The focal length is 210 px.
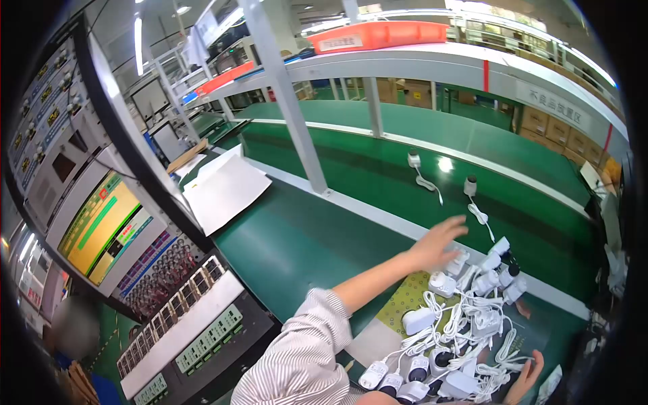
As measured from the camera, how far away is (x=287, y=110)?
0.55m

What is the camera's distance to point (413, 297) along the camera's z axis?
1.412 feet

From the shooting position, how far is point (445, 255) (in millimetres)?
431

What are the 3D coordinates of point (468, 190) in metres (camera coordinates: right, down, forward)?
(0.527, -0.044, 0.597)

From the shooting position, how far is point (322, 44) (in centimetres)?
41.9

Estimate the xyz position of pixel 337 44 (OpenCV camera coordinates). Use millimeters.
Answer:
(42, -372, 380)

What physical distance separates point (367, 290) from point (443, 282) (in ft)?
0.62

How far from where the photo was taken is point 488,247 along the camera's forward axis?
0.44 m

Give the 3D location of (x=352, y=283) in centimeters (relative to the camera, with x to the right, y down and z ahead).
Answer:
(6.7, 16.6, 39.9)

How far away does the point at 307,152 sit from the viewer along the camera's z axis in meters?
0.65

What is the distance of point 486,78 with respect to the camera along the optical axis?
0.20 metres

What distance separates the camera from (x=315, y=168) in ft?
2.30

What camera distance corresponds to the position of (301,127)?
587 mm
